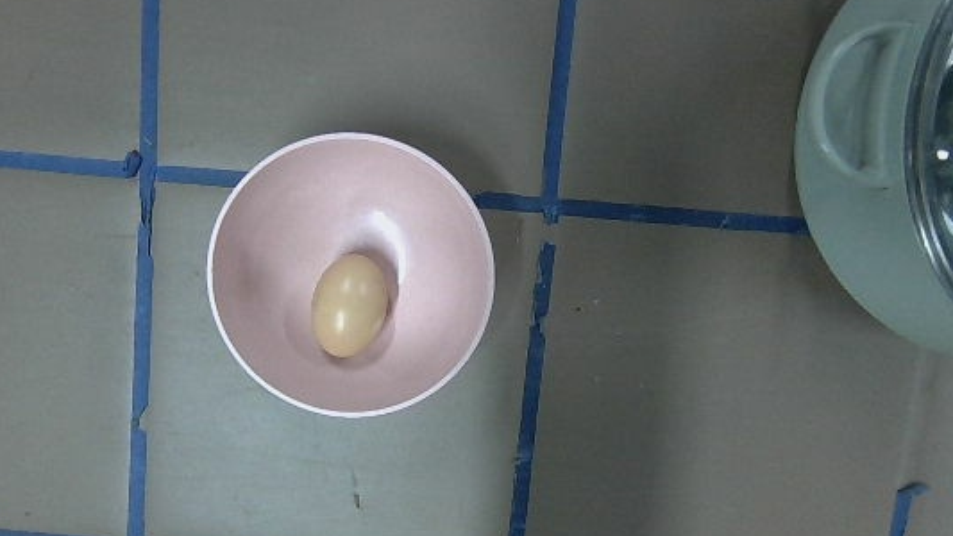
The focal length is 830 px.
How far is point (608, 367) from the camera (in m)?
0.51
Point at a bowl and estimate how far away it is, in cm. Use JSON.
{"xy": [335, 195], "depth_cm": 48.2}
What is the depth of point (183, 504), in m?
0.52
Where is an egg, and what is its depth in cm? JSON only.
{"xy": [351, 297], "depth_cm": 46.3}
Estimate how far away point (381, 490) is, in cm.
51.8
